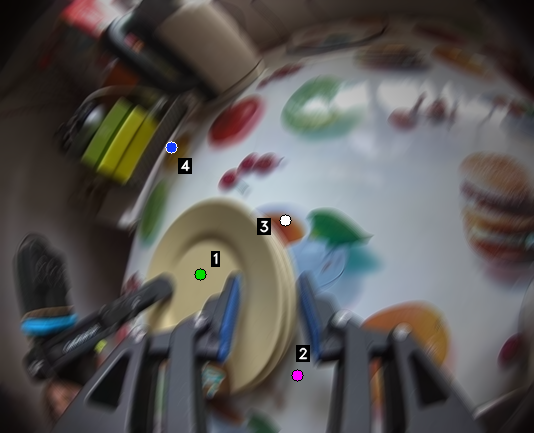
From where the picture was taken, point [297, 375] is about 4.3 inches away.
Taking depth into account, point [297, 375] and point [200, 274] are 4.0 inches apart.
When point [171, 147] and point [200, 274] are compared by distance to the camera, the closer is point [200, 274].
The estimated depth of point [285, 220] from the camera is 6.1 inches.
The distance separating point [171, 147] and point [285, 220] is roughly 11.5 inches.
